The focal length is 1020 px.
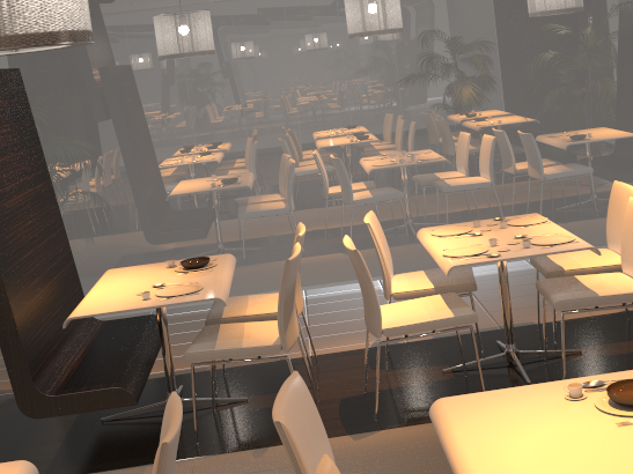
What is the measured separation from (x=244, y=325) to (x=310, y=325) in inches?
67.0

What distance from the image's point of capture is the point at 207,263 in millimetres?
5888

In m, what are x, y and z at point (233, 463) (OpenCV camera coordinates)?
(-0.38, 1.05, 4.95)

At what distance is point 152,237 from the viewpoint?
7895 millimetres

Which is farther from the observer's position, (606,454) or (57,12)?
(57,12)

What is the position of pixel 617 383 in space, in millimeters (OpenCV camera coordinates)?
(901, 437, 3077)

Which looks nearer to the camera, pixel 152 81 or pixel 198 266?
pixel 198 266

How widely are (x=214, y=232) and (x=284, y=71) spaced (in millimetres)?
1345

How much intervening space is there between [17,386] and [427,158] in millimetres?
3885

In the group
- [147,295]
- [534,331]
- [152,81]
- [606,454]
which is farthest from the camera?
[152,81]

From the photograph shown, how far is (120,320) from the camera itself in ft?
20.7

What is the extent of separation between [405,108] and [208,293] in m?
3.12

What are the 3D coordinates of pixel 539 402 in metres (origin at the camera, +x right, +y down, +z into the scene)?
(0.67, 0.50, 3.12)

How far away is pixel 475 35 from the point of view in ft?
25.3

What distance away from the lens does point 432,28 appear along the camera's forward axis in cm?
769

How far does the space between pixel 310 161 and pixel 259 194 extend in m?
0.47

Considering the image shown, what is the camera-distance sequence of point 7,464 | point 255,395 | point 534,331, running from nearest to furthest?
point 7,464 < point 255,395 < point 534,331

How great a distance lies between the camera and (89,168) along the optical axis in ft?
25.5

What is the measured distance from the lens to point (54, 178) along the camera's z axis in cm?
779

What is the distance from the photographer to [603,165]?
312 inches

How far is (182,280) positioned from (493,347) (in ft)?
6.21

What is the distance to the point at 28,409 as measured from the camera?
5.00 metres

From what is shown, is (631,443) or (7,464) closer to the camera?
(631,443)
